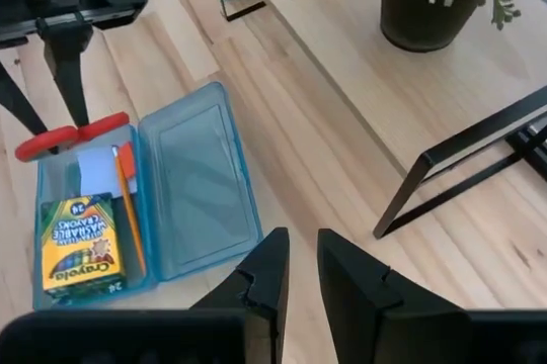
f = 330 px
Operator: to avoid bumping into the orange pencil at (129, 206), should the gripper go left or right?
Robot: Right.
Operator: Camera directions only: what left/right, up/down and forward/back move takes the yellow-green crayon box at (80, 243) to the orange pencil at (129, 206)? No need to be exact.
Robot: Right: 3 centimetres; up: 4 centimetres; forward: 4 centimetres.
